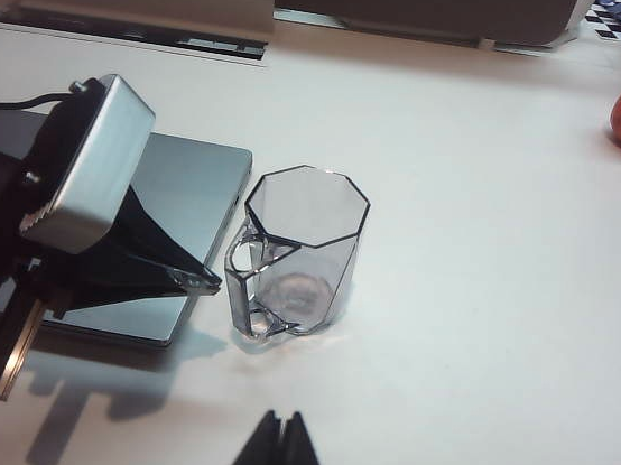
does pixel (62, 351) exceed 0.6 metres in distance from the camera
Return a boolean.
false

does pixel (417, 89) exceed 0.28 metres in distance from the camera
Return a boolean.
true

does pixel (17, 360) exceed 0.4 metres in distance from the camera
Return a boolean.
false

